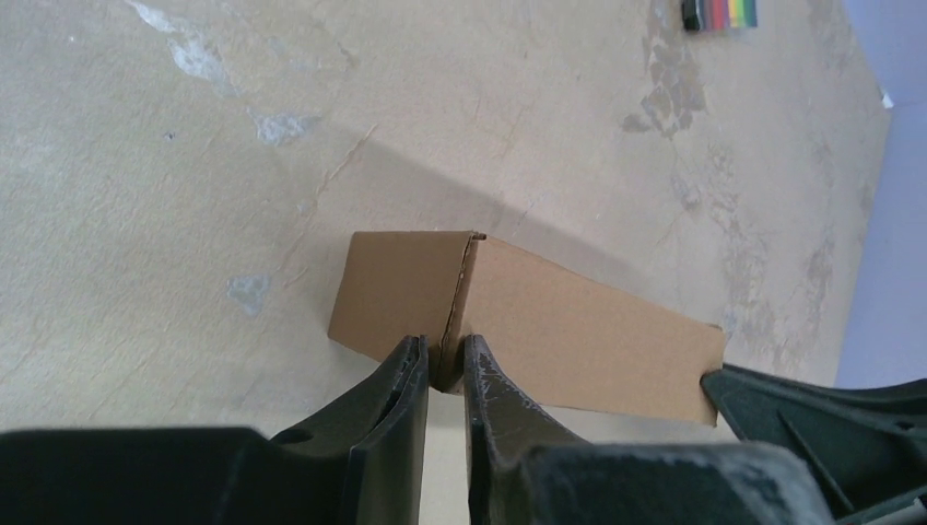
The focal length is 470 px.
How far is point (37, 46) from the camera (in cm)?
15.1
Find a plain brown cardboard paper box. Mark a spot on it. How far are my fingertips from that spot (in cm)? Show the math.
Where the fingertips would meet: at (445, 346), depth ≈ 14.8 cm
Plain brown cardboard paper box: at (597, 350), depth ≈ 18.6 cm
Ahead = object depth − fingertip depth = 18.6 − 14.8 = 3.8 cm
Right of the fingertips ≈ 5.8 cm
Down from the fingertips ≈ 0.8 cm
Total distance = √(ahead² + right² + down²) = √(3.8² + 5.8² + 0.8²) = 7.0 cm
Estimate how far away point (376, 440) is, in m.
0.07
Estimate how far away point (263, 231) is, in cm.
19.6
